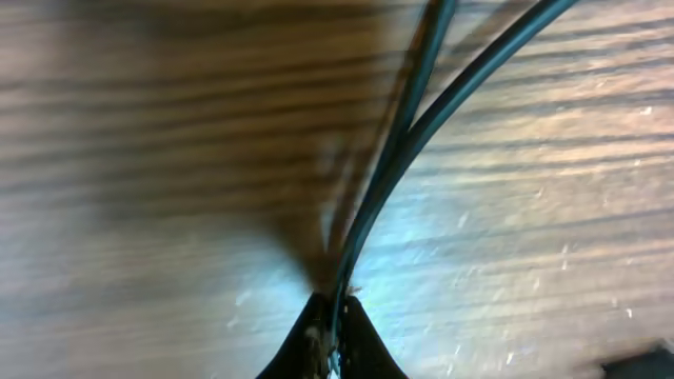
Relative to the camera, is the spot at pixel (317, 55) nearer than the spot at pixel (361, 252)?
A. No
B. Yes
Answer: B
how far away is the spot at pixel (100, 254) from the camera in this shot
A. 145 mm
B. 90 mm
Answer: B
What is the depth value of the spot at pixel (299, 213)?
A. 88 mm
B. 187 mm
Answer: A
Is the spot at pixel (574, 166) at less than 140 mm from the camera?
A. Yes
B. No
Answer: A
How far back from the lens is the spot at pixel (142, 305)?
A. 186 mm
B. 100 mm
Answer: B
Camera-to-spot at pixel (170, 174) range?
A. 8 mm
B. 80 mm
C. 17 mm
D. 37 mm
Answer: B
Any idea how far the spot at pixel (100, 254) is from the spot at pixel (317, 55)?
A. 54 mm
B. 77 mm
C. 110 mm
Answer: B
